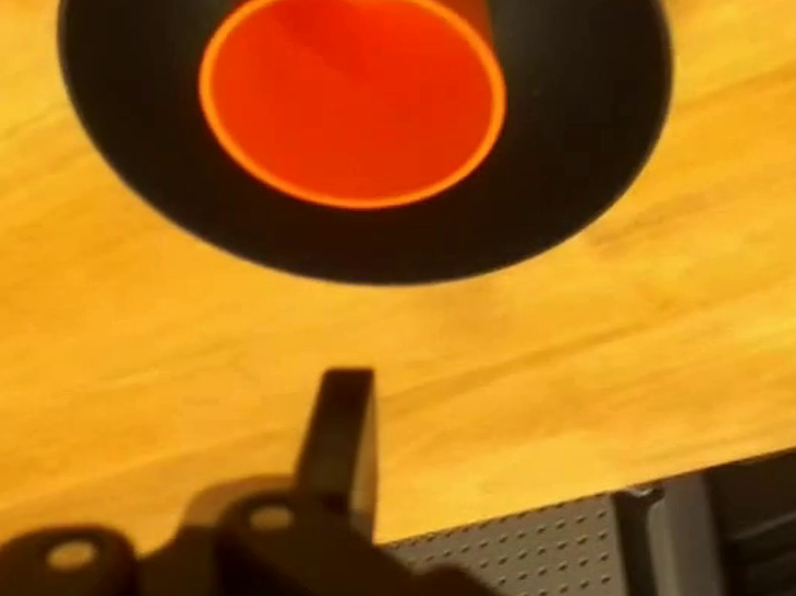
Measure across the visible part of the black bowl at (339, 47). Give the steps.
Actual span ≈ 16.9 cm
Opposite edges: (59, 30), (671, 69)
Span in the image = √((671 − 59)² + (69 − 30)²) = 613 px
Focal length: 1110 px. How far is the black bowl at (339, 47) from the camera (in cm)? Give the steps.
Distance from the camera = focal length × actual span / span in the image = 1110 × 16.9 / 613 = 30.6 cm
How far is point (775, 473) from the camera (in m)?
0.707
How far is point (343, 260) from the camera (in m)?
0.384
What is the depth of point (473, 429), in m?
0.597
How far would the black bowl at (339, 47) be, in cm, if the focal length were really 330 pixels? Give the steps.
Distance from the camera = focal length × actual span / span in the image = 330 × 16.9 / 613 = 9.1 cm
